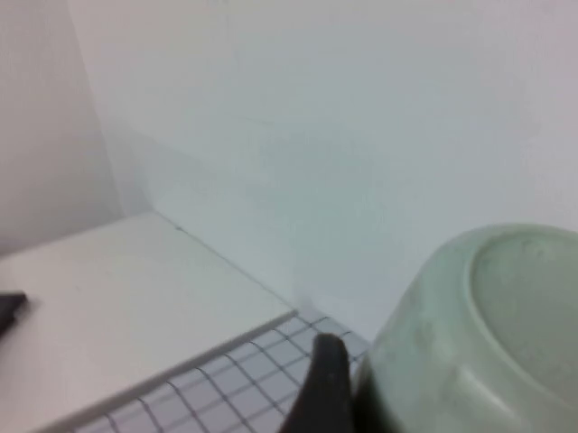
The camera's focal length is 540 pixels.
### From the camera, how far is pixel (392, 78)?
About 0.473 m

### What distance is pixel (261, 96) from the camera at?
About 0.650 m

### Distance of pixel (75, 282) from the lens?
About 0.946 m

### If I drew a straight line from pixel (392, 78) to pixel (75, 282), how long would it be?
About 0.692 m

